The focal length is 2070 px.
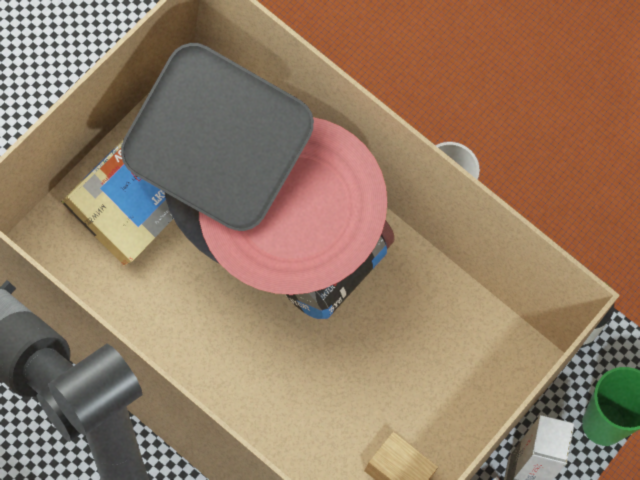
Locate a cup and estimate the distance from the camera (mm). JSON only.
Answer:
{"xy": [614, 407], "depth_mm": 2432}

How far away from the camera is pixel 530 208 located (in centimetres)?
337.3

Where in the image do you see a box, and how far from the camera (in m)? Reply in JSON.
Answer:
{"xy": [541, 451], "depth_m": 2.222}

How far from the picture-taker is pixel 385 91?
3419mm

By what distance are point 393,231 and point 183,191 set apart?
0.971ft

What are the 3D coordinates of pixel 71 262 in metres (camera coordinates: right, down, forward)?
(-0.291, 0.026, 2.422)

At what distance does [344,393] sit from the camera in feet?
7.884

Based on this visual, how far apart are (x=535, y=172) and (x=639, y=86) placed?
24.7 cm

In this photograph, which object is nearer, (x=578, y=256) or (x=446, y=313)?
(x=446, y=313)

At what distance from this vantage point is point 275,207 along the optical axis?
233.4 centimetres

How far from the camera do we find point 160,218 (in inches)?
95.07

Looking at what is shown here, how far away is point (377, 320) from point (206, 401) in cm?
22.6

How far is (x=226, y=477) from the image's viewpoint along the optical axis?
7.512 feet

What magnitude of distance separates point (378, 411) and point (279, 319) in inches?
6.24

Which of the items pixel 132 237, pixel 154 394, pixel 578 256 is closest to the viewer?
pixel 154 394

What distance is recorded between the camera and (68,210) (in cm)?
244.5

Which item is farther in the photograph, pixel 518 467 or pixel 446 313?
pixel 446 313

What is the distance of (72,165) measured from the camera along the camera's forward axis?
2.455 meters

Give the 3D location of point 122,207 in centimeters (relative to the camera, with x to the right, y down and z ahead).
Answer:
(-22.9, -3.8, 240.1)
